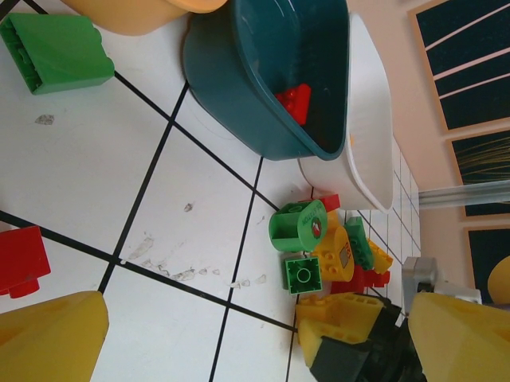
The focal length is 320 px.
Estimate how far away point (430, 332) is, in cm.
8.4
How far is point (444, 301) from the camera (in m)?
0.082
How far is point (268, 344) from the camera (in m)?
0.271
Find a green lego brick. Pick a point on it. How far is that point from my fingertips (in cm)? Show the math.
Where the fingertips would meet: at (258, 307), depth ≈ 9.4 cm
Green lego brick: at (363, 256), depth ≈ 40.4 cm
Ahead = object depth - fingertip depth = 40.4 - 9.4 = 31.0 cm
Right of the fingertips ≈ 14.0 cm
Down from the fingertips ≈ 4.8 cm
Total distance = √(ahead² + right² + down²) = √(31.0² + 14.0² + 4.8²) = 34.4 cm
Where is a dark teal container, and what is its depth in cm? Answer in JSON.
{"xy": [308, 44], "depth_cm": 37.4}
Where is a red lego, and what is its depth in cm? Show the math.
Pixel: (24, 260)
Edge pixels: (25, 228), (25, 295)
Size in pixels = 295 - 228 = 67 px
Actual size ≈ 2.6 cm
Distance = focal length × actual size / size in pixels = 320 × 2.6 / 67 = 12.4 cm
